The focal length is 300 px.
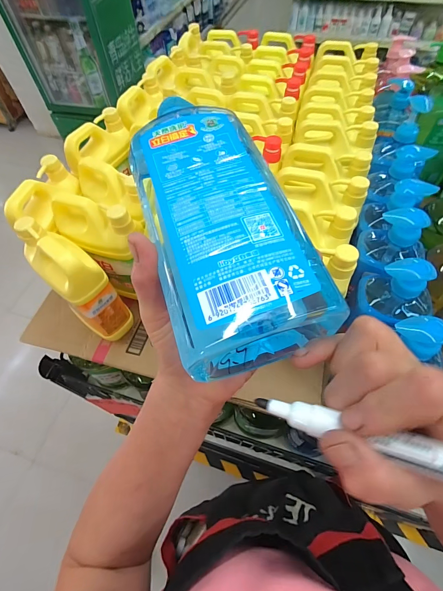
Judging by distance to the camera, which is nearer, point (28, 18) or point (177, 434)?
point (177, 434)

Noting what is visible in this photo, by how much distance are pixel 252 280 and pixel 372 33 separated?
2271 millimetres

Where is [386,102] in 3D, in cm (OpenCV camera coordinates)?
(34.1, -39.7, 61.1)

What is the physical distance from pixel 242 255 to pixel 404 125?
56.3cm

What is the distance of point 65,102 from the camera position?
2106mm

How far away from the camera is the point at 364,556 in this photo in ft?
0.722

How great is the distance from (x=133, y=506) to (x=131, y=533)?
28 millimetres

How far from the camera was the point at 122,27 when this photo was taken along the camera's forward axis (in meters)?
1.836

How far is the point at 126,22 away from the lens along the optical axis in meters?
1.863

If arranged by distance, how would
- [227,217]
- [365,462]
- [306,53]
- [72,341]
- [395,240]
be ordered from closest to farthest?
[365,462] < [227,217] < [395,240] < [72,341] < [306,53]

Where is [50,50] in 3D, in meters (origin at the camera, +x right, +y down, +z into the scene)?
(-1.085, -1.552, 1.876)

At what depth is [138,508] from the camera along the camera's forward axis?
241 millimetres

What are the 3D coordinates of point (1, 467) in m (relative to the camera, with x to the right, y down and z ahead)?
(-0.970, 0.759, 1.306)

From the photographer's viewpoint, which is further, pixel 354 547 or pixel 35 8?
pixel 35 8

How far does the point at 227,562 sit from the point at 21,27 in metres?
2.674

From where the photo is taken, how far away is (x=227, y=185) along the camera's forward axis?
0.610ft

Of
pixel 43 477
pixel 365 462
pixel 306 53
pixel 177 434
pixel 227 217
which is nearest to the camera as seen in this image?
pixel 365 462

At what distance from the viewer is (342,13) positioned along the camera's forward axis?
1642 millimetres

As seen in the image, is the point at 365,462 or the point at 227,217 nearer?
the point at 365,462

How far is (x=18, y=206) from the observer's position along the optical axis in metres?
0.458

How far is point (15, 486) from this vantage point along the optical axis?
1282 mm

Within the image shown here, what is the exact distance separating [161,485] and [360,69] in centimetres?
89.8

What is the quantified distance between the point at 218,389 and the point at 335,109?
1.978ft
